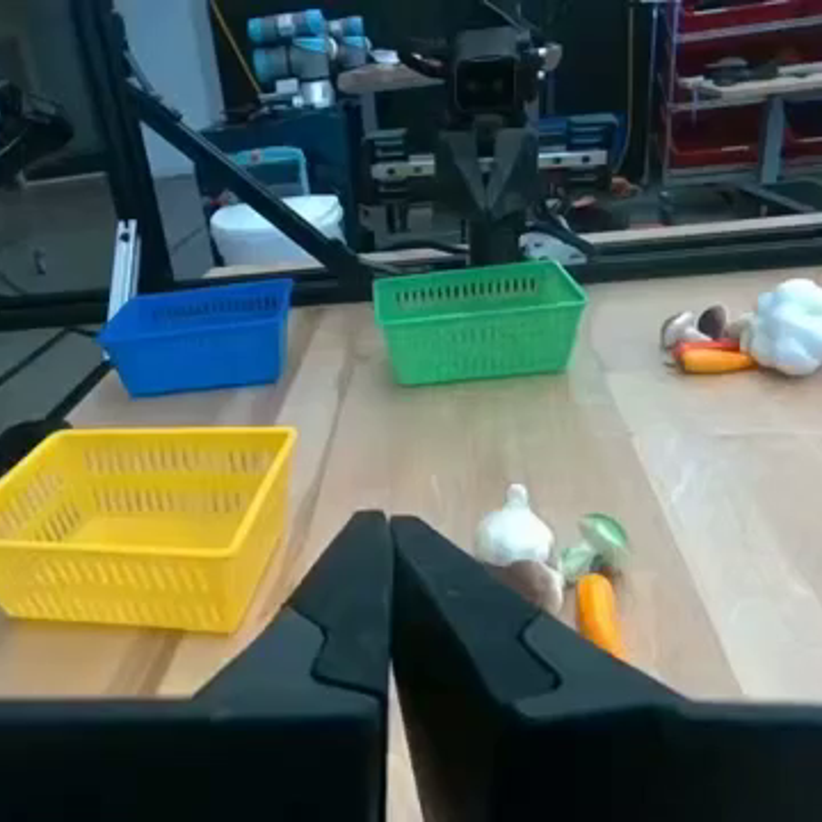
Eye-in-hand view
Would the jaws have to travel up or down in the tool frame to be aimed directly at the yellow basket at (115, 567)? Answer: down
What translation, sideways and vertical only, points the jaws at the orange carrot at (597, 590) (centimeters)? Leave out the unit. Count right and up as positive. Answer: [+10.8, -12.8]
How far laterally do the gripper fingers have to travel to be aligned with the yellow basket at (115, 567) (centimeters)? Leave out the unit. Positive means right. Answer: -10.3
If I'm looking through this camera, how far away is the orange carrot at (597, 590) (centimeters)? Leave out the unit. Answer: 31.9
